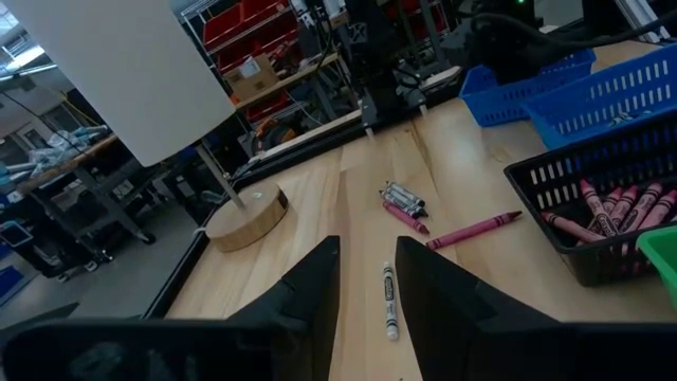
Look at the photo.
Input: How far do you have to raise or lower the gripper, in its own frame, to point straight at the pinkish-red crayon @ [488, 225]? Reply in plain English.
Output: You'd move 0.082 meters down.
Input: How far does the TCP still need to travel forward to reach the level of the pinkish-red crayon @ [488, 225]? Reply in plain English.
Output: Estimated 0.193 meters.
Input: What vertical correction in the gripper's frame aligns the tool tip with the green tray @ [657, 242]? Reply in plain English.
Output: Move the gripper 0.031 meters down.
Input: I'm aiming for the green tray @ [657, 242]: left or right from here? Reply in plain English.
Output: Right!
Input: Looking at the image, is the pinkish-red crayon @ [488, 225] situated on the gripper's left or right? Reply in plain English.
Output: That's right.
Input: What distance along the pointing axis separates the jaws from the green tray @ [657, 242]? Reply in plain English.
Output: 0.066 meters from the fingertips.
